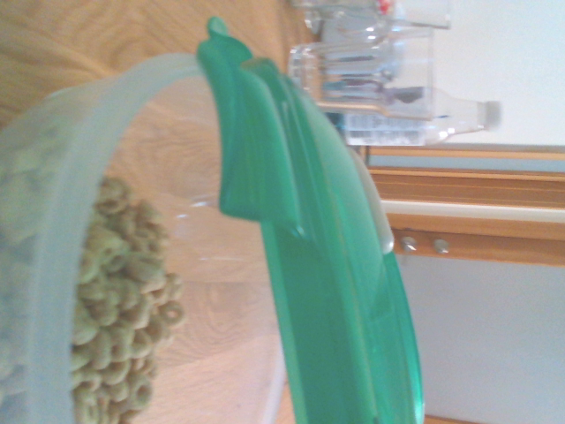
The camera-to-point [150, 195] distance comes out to 31.1 cm.
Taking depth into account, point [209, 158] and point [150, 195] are 7.9 cm apart.
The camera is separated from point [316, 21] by 58.6 cm.
